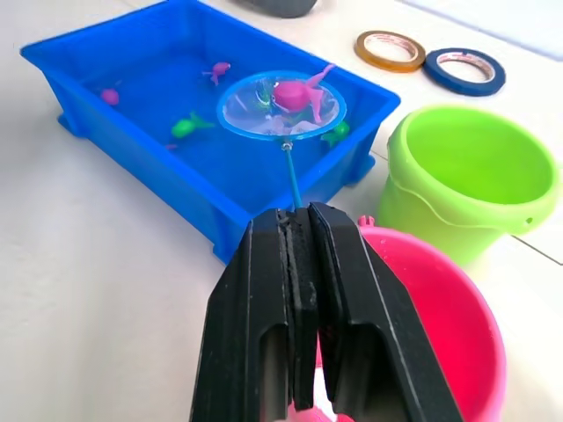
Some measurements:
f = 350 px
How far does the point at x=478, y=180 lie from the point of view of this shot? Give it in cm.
28.5 centimeters
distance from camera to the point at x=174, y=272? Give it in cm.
26.5 centimeters
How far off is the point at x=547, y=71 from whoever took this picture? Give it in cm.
52.0 centimeters
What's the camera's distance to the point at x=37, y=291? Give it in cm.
25.4 centimeters
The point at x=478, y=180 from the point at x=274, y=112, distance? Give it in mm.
186 millimeters
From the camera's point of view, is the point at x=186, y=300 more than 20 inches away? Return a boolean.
false
